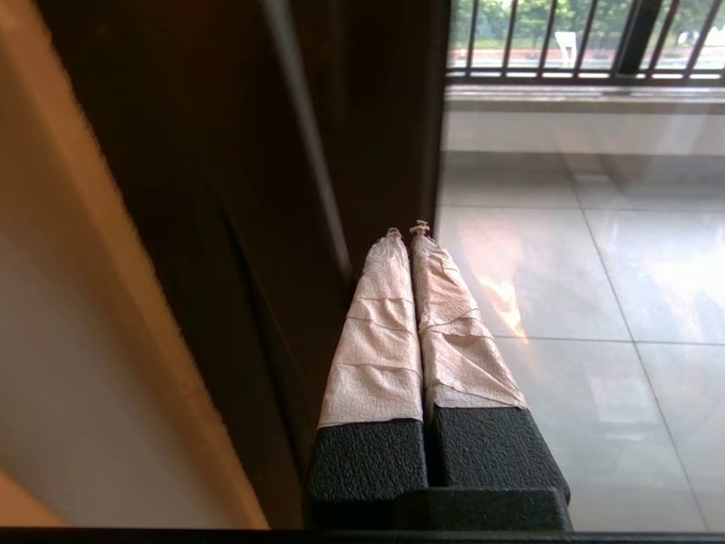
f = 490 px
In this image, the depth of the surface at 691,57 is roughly 1.9 m.
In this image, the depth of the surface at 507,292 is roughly 1.6 m.
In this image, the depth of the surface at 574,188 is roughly 2.0 m.
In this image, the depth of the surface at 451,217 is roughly 1.9 m.
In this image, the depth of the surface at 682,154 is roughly 2.0 m.
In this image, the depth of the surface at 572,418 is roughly 1.3 m.
